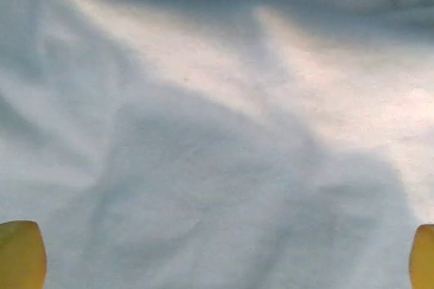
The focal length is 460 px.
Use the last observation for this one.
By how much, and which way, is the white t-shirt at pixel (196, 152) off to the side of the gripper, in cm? 0.9 cm to the left
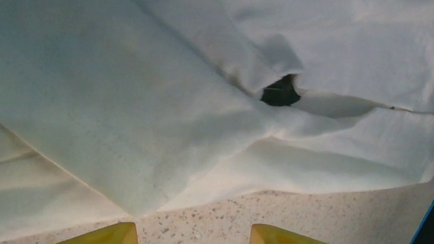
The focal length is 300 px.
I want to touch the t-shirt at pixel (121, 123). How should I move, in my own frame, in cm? 3.3 cm to the left, 1.4 cm up, 5.4 cm forward
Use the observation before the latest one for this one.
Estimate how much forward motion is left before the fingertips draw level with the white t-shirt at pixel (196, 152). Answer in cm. roughly 5.2 cm
